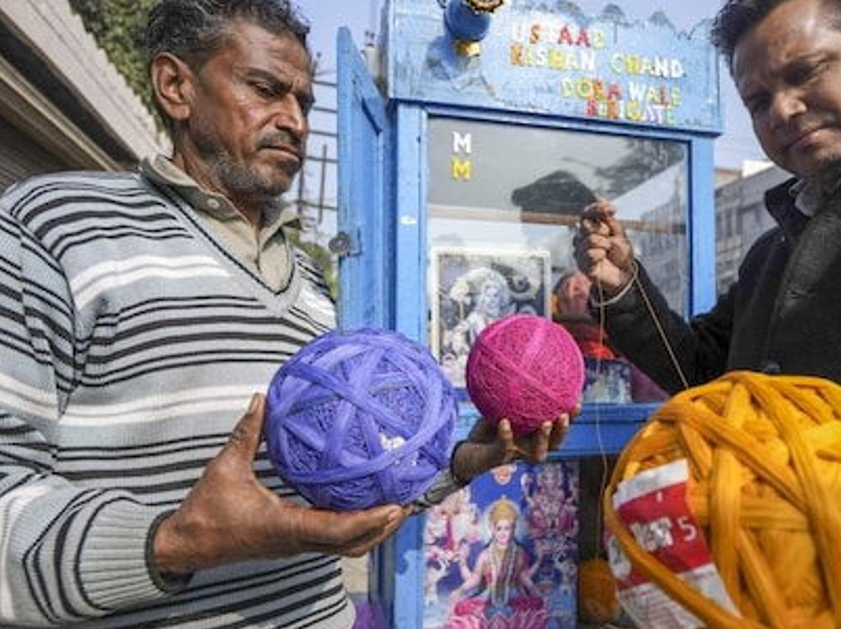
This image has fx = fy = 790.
Q1. Can you measure the purple ball of string at pixel (360, 418) to pixel (685, 341)?
A1. 0.607 metres

Q2. What depth does the camera see the purple ball of string at?
A2. 0.695 metres

Q3. For this image, determine the depth of the framed religious picture at pixel (503, 567).
A3. 1.404 metres

